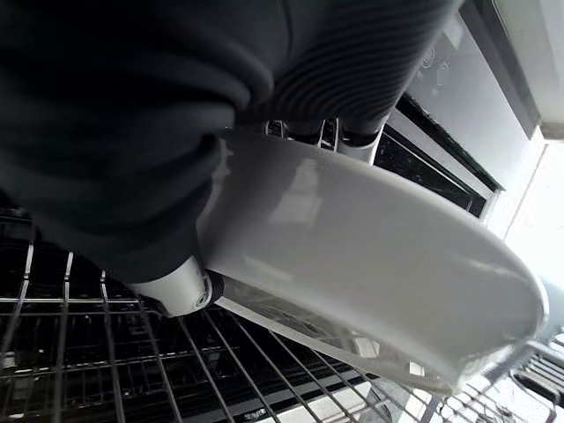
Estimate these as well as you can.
[INFO] the surface at (76, 247) camera distance (cm): 7
[INFO] the surface at (443, 254) camera distance (cm): 9
[INFO] the surface at (92, 237) camera distance (cm): 6
[INFO] the surface at (225, 247) camera distance (cm): 10
[INFO] the surface at (209, 226) camera distance (cm): 10
[INFO] the surface at (402, 37) camera distance (cm): 6
[INFO] the surface at (402, 37) to the surface at (92, 237) dist (cm): 8
